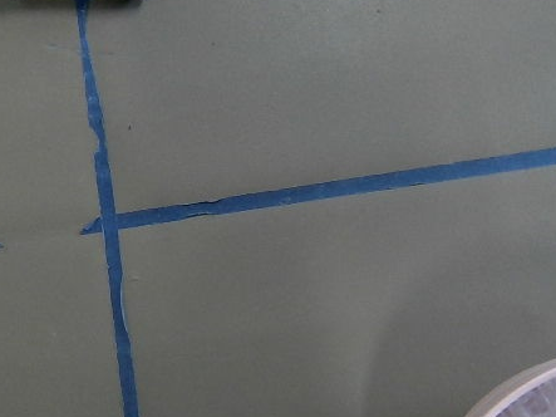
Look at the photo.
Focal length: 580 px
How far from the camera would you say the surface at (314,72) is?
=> Roughly 0.363 metres.
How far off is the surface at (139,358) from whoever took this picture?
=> Somewhere near 0.359 metres.
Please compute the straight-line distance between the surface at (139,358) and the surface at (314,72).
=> About 0.209 metres apart.
